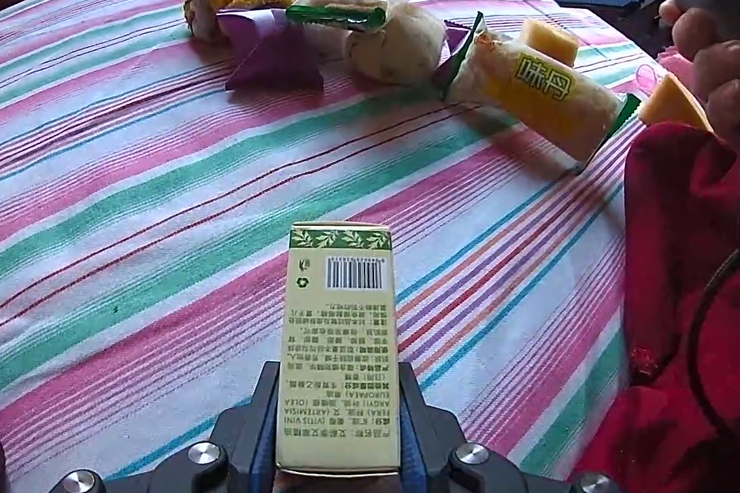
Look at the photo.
(1) Which is at a greater distance from the camera, the striped tablecloth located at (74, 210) or the pale green carton?
Solution: The striped tablecloth.
(2) open gripper how much for the pale green carton? Give it in centimeters.
Solution: ~2.8 cm.
